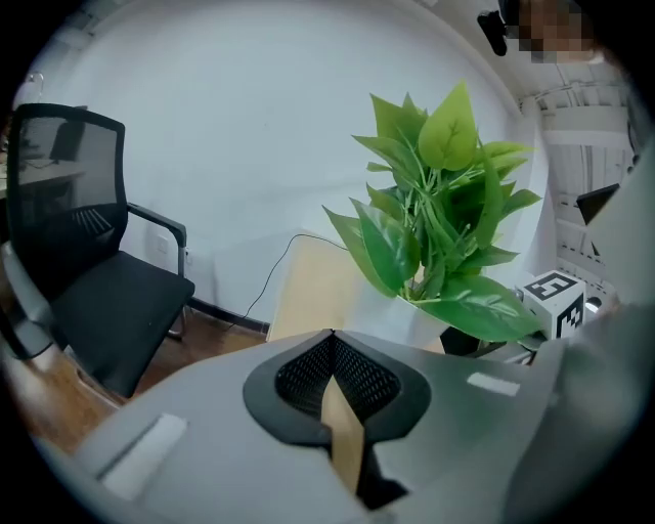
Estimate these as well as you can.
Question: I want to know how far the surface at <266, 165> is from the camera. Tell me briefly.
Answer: 24 inches or so.

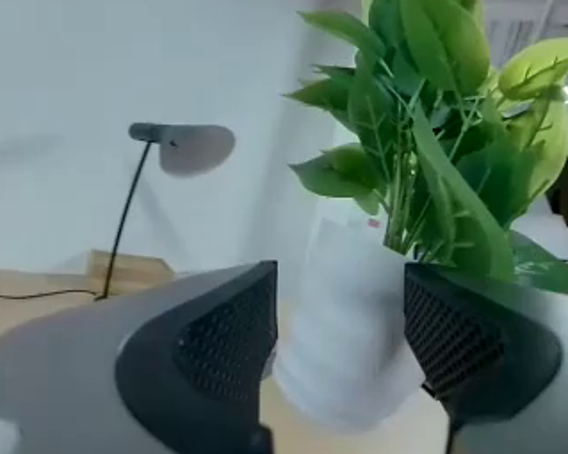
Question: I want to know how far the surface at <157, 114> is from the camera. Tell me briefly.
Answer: 30 inches or so.

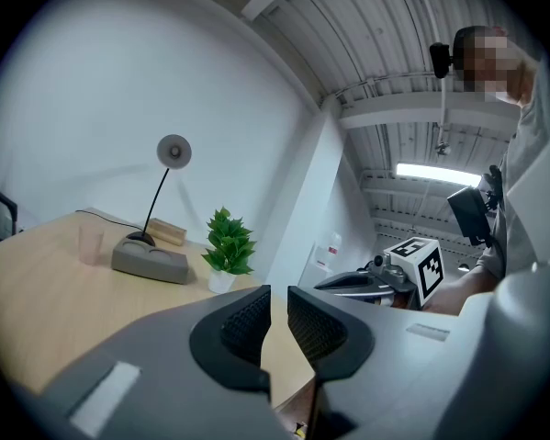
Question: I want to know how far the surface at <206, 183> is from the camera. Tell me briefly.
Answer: 35 inches or so.

